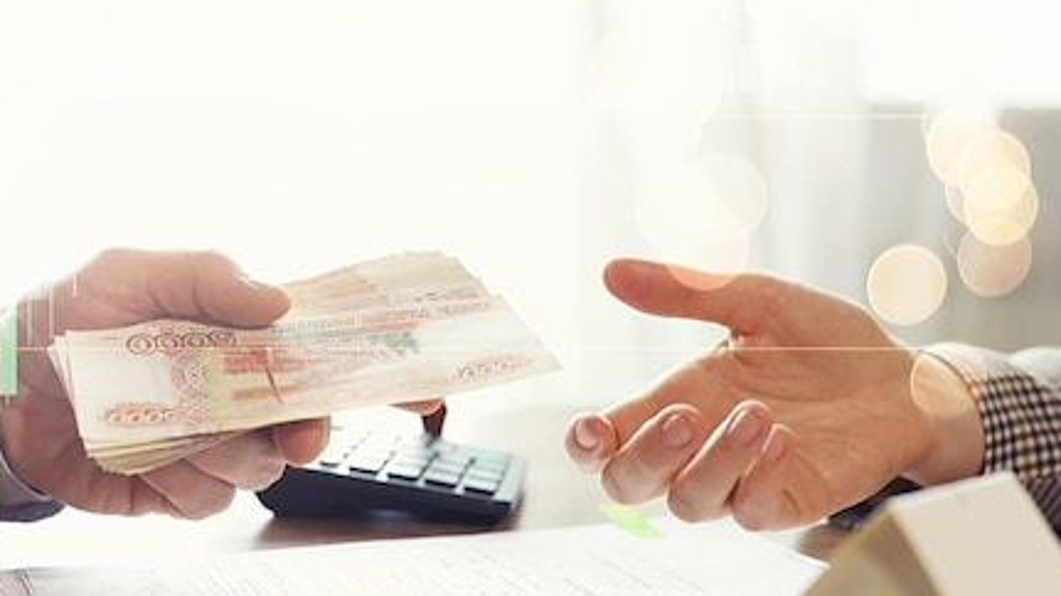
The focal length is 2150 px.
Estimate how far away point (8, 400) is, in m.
0.93
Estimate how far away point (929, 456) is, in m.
0.94
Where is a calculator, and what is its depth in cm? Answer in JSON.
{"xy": [400, 479], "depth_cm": 93.8}
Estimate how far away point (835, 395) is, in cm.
95.7
